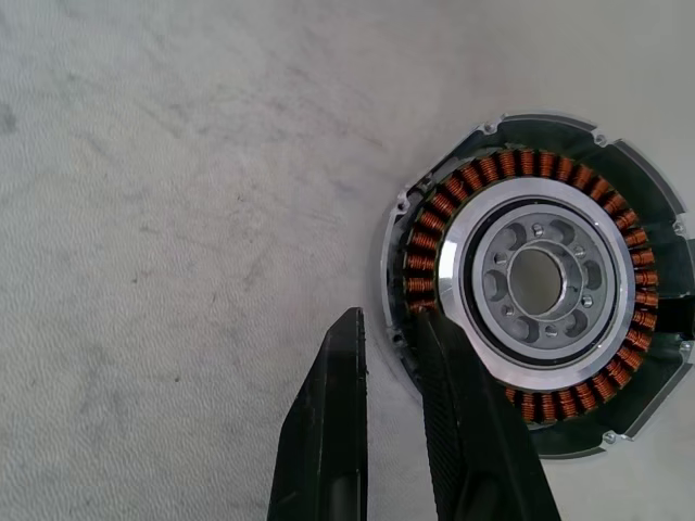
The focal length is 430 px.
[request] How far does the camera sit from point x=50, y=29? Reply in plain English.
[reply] It's 10.5 centimeters away.
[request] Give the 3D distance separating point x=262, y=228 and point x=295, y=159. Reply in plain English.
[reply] Roughly 2.3 centimeters in a straight line.
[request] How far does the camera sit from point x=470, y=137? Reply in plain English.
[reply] Roughly 12.2 centimeters from the viewpoint.
